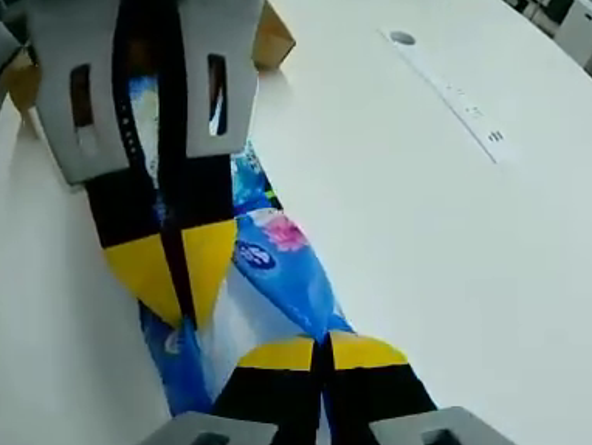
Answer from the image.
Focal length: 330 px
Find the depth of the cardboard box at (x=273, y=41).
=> 11.5 inches
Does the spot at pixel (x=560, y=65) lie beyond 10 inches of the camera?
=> yes
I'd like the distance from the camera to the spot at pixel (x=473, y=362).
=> 8.2 inches
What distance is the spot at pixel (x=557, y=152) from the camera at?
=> 13.2 inches
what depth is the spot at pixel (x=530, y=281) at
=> 9.5 inches
